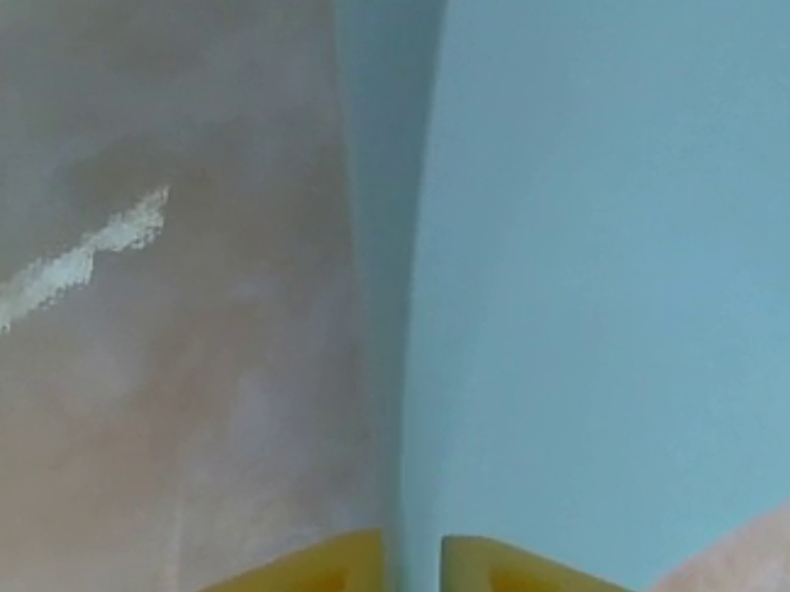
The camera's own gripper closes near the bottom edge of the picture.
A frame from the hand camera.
State the distance between the gripper fingertips and the paper at pixel (681, 281).
It's 0.103 metres.
